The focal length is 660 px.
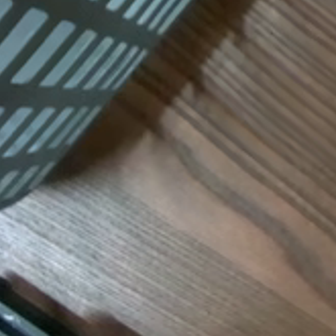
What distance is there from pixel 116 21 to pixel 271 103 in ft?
0.450

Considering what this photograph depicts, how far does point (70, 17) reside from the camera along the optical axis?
8.73 inches

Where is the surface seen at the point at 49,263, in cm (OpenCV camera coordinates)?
(-6.4, 5.4, 41.0)

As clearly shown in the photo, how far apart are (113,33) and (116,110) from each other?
0.435ft

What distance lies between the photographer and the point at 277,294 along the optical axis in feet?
1.229

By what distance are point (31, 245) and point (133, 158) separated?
7.8cm

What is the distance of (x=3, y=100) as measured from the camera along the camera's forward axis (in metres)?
0.232

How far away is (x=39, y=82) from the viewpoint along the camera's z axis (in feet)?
0.802

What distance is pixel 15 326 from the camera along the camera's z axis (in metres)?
0.395

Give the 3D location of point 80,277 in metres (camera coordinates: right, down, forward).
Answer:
(-0.047, 0.063, 0.406)

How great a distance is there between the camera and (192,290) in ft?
1.273

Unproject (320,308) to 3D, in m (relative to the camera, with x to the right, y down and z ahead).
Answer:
(0.086, 0.080, 0.368)

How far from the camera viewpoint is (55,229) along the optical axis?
0.409 m

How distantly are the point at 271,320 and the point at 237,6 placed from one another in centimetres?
17.9

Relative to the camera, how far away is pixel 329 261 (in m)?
0.366

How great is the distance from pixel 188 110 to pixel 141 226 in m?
0.071

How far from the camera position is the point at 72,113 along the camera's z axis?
1.011 ft
